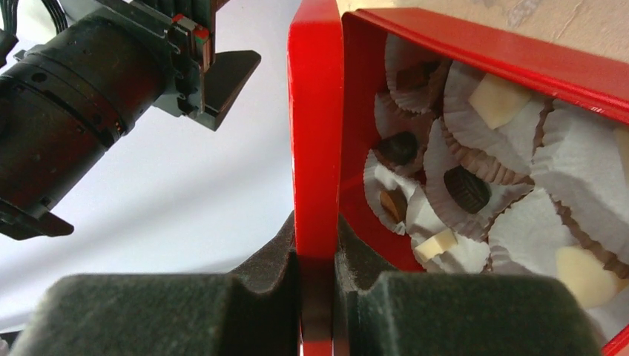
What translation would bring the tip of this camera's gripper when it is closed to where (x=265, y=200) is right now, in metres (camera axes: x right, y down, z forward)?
(-0.113, 0.020, 0.517)

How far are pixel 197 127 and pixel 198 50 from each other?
37.4 centimetres

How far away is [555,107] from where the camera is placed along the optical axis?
0.162 m

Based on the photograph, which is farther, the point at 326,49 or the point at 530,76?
the point at 530,76

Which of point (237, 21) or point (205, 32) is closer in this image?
point (205, 32)

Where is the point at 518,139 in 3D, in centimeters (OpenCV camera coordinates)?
(11.3, -2.5, 18.3)

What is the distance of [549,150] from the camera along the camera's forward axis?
0.556ft

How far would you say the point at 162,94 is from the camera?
21.5 centimetres

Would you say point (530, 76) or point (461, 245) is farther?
point (461, 245)

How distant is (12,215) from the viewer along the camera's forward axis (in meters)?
0.152

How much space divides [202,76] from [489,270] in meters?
0.234

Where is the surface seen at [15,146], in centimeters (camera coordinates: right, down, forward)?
(-13.6, -1.6, 14.2)

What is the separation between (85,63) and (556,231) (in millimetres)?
272

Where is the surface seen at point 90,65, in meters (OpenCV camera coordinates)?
(-0.119, -0.061, 0.165)

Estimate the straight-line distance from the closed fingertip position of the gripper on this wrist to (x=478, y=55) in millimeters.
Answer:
109

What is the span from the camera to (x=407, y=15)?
0.230 m

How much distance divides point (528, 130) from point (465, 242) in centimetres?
11.1

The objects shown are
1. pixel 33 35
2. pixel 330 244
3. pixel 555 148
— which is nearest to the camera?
pixel 330 244

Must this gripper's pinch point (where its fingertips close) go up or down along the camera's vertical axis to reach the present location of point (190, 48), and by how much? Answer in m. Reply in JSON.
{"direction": "up", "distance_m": 0.092}

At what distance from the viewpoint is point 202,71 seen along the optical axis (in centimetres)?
19.8

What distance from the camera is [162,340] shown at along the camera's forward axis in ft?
0.100

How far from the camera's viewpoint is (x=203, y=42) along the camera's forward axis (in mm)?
181

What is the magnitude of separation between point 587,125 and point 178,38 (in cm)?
21.4

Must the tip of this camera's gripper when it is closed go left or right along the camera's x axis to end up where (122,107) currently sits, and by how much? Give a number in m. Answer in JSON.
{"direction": "left", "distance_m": 0.108}

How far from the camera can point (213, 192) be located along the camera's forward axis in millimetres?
610

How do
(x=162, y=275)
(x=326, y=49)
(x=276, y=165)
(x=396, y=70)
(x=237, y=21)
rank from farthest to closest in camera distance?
(x=276, y=165), (x=237, y=21), (x=396, y=70), (x=326, y=49), (x=162, y=275)

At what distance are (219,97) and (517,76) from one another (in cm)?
21.4
